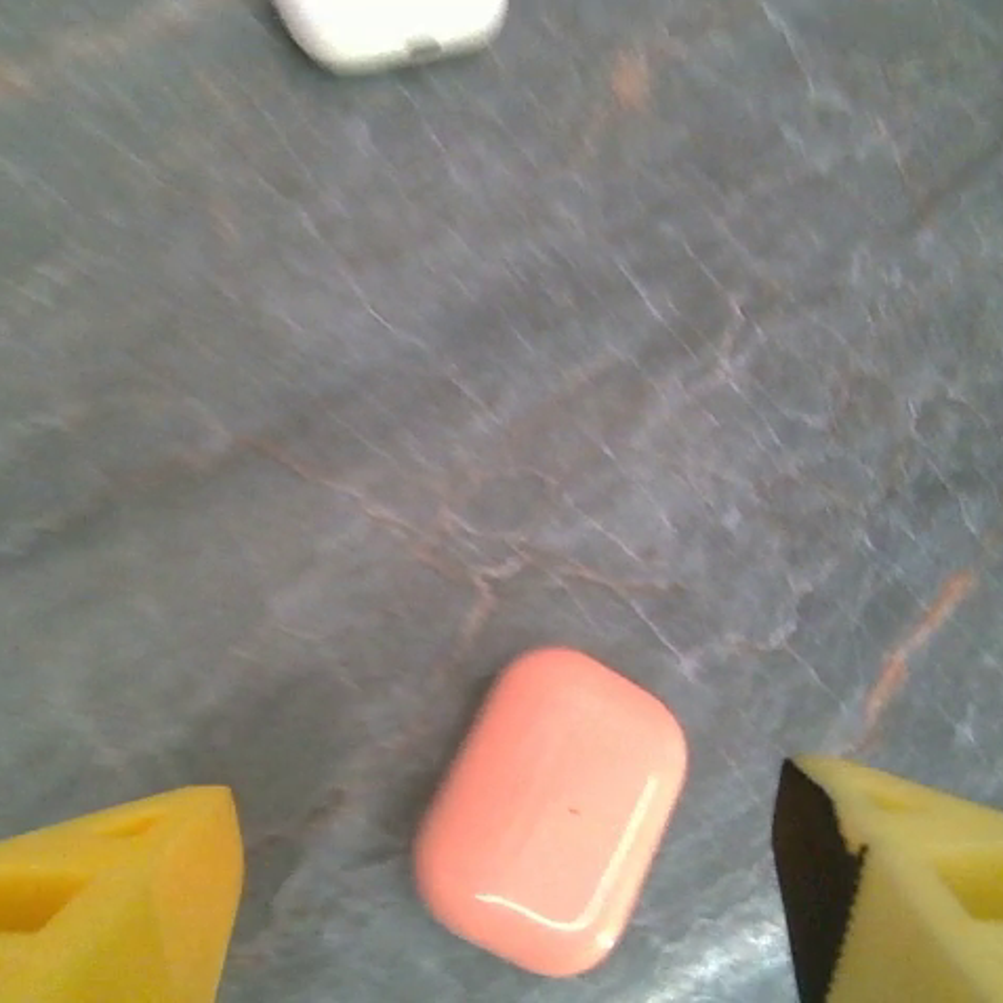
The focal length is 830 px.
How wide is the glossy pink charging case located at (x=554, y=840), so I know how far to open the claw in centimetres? 4.4 cm
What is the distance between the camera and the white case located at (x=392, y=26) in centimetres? 20.4 cm
